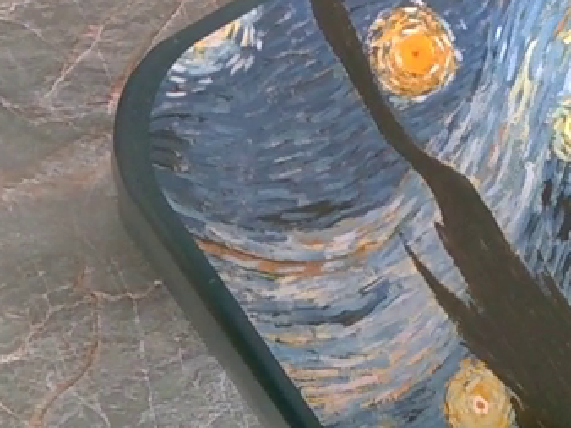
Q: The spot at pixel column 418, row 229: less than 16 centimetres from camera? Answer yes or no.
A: yes
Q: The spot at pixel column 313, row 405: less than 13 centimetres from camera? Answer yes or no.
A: yes
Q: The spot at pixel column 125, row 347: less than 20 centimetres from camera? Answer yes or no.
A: yes
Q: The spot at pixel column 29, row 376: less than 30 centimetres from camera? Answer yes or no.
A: yes
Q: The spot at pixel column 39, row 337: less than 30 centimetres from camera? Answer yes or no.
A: yes
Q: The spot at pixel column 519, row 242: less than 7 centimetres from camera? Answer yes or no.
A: no
